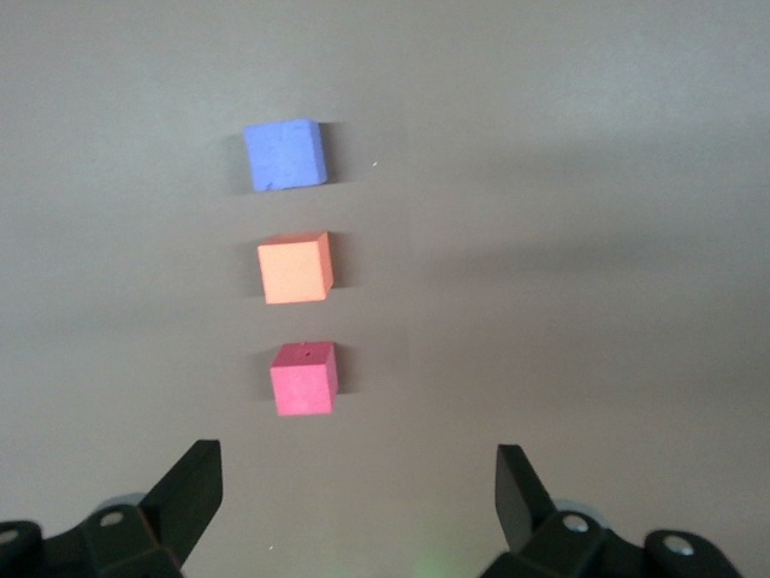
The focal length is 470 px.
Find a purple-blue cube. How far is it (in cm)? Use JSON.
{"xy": [284, 149], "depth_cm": 42.8}
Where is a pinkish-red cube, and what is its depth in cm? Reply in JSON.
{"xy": [303, 370], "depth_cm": 49.6}
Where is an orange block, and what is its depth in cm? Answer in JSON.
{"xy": [295, 261], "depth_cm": 45.6}
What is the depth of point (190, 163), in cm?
48.9
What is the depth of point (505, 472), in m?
0.139
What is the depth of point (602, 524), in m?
0.104
